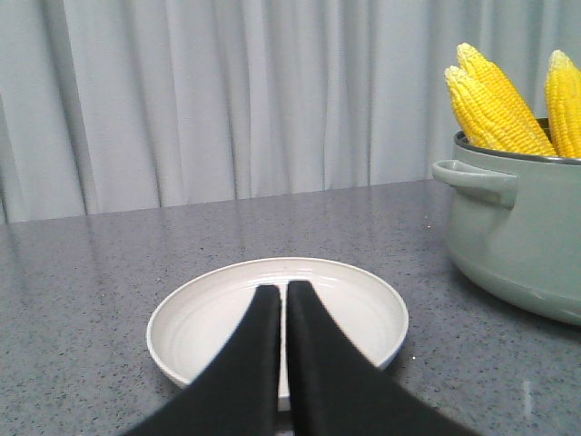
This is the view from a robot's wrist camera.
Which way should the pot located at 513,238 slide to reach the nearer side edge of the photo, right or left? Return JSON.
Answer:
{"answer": "right"}
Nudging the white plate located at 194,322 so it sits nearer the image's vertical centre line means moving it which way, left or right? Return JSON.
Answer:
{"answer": "right"}
